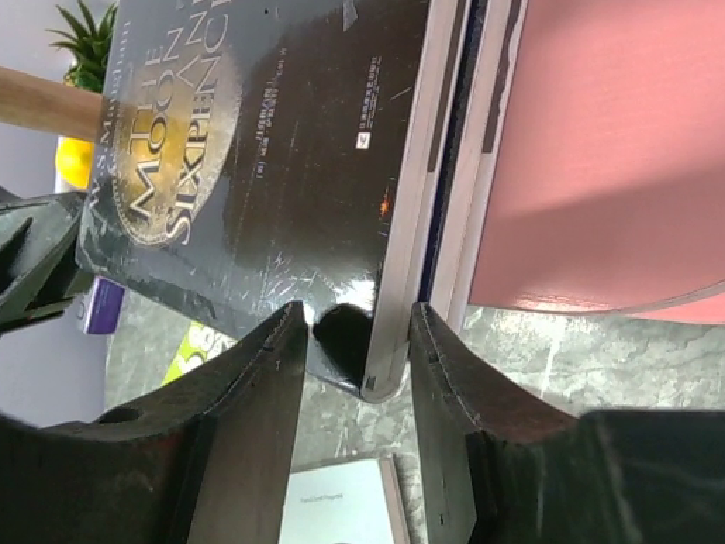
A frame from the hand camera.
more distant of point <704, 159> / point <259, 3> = point <259, 3>
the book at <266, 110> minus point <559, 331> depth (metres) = -0.163
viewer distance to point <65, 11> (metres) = 0.610
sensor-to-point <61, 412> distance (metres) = 0.805
